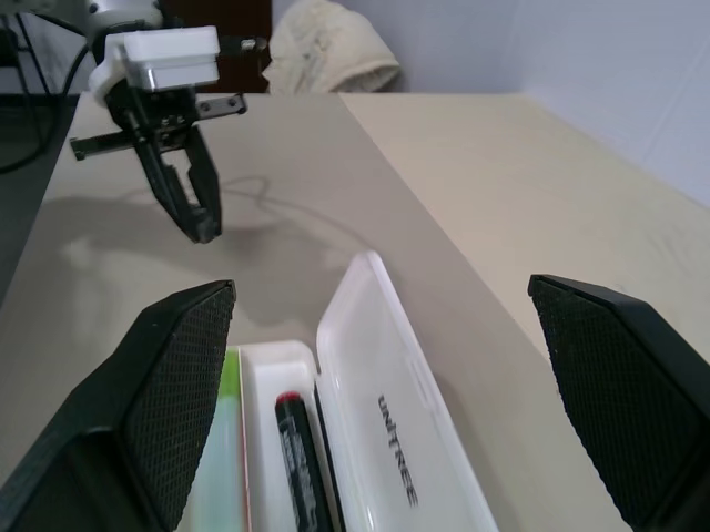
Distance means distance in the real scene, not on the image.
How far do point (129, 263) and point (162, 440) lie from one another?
324mm

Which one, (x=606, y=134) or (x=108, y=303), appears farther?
(x=606, y=134)

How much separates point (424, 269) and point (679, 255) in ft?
0.949

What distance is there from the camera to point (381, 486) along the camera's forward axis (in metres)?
0.207

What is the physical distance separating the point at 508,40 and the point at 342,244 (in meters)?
0.633

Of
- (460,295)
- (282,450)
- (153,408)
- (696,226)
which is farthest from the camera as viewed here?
(696,226)

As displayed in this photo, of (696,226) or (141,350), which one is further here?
(696,226)

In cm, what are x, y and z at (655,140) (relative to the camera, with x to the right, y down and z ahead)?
(42.5, -17.5, 60.1)

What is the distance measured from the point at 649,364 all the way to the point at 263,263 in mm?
333

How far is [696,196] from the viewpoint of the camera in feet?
1.851

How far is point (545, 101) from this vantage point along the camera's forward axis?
0.759 m

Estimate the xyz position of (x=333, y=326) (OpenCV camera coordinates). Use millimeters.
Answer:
(-10, 38, 275)

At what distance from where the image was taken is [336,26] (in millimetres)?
1183

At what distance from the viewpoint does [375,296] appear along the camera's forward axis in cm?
22.8

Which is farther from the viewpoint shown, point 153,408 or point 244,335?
point 244,335

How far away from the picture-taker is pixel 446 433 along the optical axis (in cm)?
16.5

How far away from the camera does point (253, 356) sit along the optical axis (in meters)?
0.298

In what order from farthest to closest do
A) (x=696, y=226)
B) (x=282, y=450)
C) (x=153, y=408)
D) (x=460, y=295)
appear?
(x=696, y=226) > (x=460, y=295) > (x=282, y=450) > (x=153, y=408)

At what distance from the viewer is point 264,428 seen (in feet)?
0.883

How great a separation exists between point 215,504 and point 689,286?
45.3 cm

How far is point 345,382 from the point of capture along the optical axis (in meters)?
0.255

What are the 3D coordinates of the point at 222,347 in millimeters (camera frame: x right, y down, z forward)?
(-27, 18, 94)
